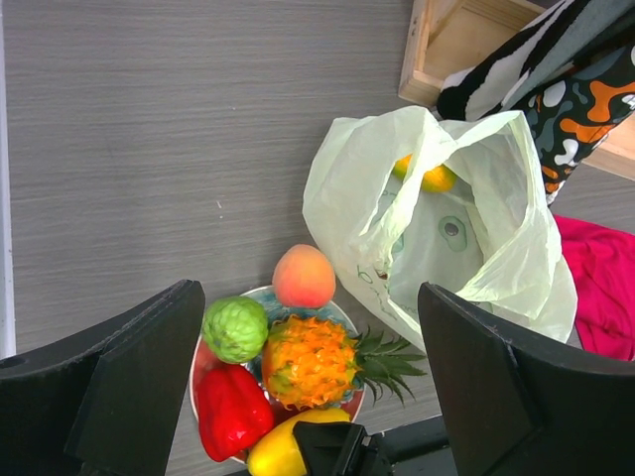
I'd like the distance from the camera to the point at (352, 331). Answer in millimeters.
506 millimeters
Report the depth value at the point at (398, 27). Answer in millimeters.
664 millimeters
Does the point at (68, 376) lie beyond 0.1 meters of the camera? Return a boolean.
false
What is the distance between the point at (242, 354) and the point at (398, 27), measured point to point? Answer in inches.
23.2 inches
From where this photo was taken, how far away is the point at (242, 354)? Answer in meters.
0.416 meters
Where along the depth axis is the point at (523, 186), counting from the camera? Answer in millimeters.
456 millimeters
